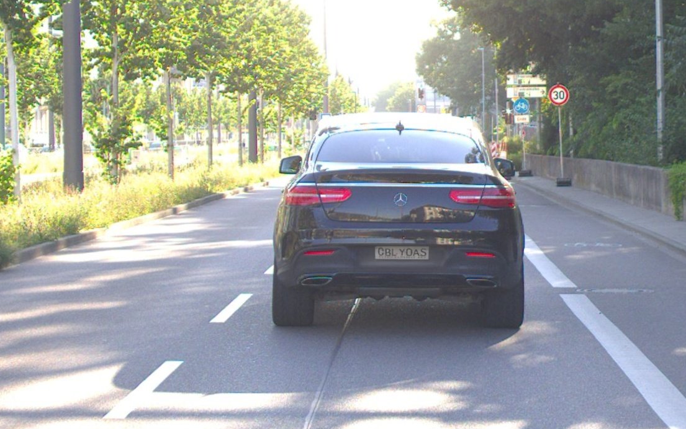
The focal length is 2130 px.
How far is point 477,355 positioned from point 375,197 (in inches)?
54.6

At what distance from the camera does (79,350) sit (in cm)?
1568

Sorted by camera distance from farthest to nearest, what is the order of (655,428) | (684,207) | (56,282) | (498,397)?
(684,207) > (56,282) > (498,397) > (655,428)

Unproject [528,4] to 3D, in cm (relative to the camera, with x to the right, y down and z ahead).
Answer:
(572, -646, 6540)

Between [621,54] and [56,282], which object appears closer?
[56,282]

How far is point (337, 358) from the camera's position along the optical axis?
15210mm

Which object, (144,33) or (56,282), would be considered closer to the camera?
(56,282)

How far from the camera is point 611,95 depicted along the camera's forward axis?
61994mm

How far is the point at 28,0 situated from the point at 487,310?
17.5 m

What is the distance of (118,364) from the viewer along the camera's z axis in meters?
14.7

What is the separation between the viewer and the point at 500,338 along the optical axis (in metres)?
16.6

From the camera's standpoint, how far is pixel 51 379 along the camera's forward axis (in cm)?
1388

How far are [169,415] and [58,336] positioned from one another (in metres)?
4.78

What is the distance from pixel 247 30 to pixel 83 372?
48562 mm

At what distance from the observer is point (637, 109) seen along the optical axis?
56537mm

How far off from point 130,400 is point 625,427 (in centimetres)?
307

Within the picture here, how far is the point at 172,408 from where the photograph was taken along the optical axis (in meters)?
12.5

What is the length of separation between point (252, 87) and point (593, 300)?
53263mm

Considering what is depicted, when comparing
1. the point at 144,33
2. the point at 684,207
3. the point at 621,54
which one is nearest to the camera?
the point at 684,207

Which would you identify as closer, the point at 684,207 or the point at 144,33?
the point at 684,207

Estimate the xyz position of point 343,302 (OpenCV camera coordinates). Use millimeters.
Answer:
(7, 677, 16623)

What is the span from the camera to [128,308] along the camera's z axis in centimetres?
1925

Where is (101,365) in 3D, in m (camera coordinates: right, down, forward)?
(-1.66, 1.03, 14.70)
